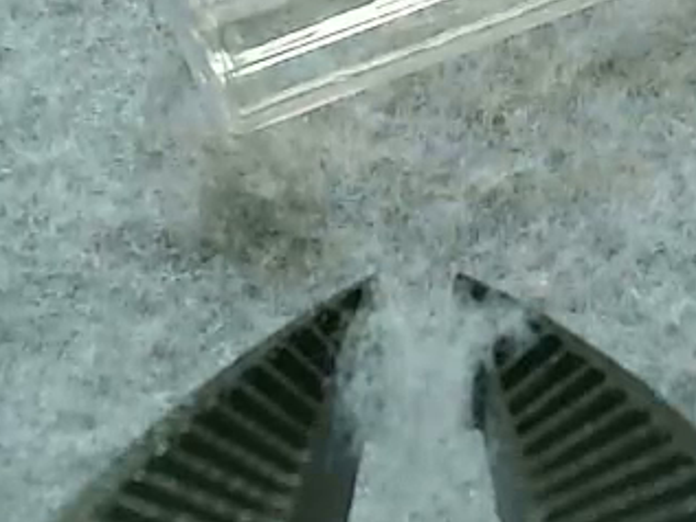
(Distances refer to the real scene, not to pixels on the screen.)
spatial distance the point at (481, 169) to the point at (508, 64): 1.9cm.
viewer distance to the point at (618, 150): 15.9cm.
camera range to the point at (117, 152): 17.1cm.
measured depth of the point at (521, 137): 16.2cm.
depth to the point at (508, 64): 16.5cm.
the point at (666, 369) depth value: 15.1cm.
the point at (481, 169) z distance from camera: 16.2cm.
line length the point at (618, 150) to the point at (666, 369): 3.6cm.
